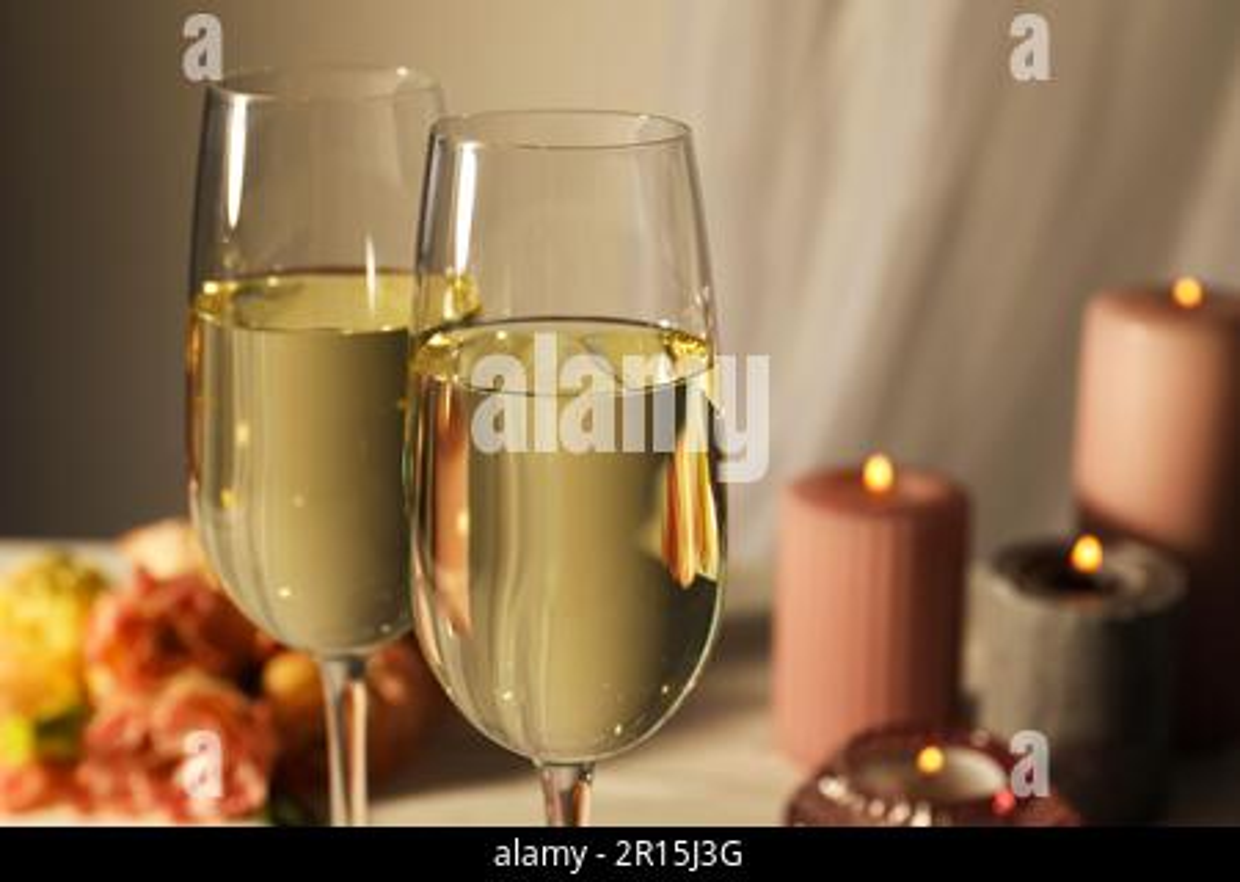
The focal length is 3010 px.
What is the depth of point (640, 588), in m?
0.66
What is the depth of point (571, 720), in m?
0.66
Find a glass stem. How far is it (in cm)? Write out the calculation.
Position in the image: (345, 740)
Edge pixels: (343, 660), (348, 825)
Apparent size = √((348 − 343)² + (825 − 660)²) = 165 px
True size ≈ 4.4 cm
Distance from the camera = focal length × true size ÷ apparent size = 3010 × 4.4 ÷ 165 = 80.3 cm
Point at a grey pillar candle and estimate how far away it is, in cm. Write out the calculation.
Position in the image: (1081, 665)
Edge pixels: (1045, 544), (1128, 819)
Apparent size = √((1128 − 1045)² + (819 − 544)²) = 287 px
True size ≈ 8.6 cm
Distance from the camera = focal length × true size ÷ apparent size = 3010 × 8.6 ÷ 287 = 90.2 cm
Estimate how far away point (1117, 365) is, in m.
0.96
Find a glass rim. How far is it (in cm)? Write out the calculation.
Position in the image: (497, 119)
Edge pixels: (431, 128), (690, 130)
Apparent size = √((690 − 431)² + (130 − 128)²) = 259 px
True size ≈ 5.7 cm
Distance from the camera = focal length × true size ÷ apparent size = 3010 × 5.7 ÷ 259 = 66.2 cm
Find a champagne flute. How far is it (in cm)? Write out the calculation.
Position in the image: (310, 365)
Edge pixels: (304, 73), (337, 822)
Apparent size = √((337 − 304)² + (822 − 73)²) = 750 px
True size ≈ 18.3 cm
Distance from the camera = focal length × true size ÷ apparent size = 3010 × 18.3 ÷ 750 = 73.4 cm
